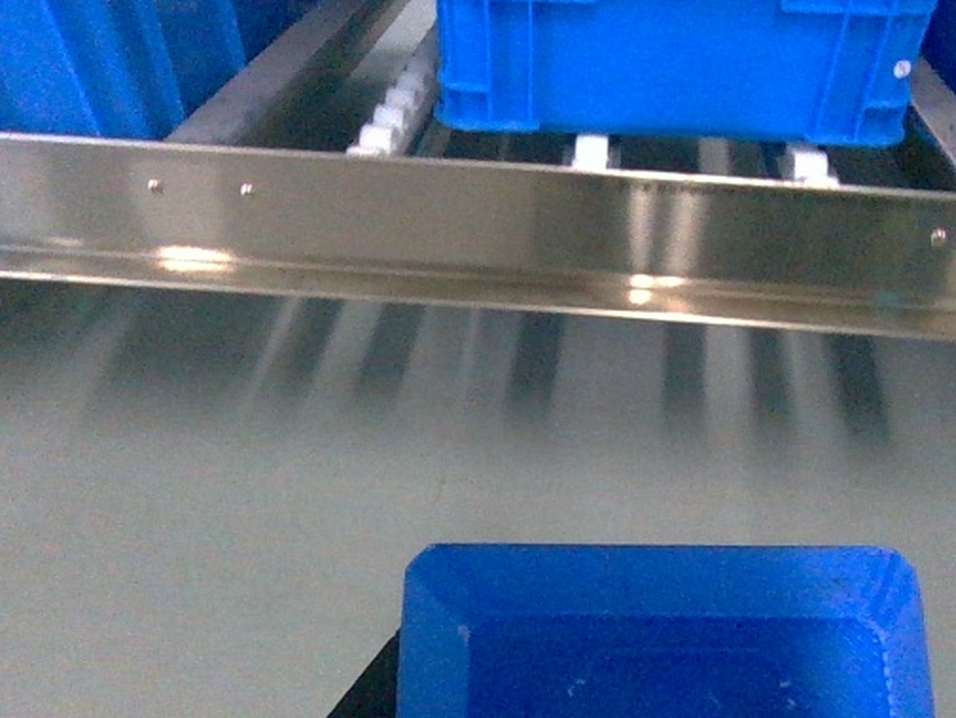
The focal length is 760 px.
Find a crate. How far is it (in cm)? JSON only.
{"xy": [729, 53], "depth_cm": 50.2}
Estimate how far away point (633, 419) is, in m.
0.833
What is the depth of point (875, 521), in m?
0.760
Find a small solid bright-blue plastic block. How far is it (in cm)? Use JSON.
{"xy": [619, 713], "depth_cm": 6.2}
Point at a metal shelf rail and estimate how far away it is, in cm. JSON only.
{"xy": [932, 243], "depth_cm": 48.8}
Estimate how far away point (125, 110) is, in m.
0.476
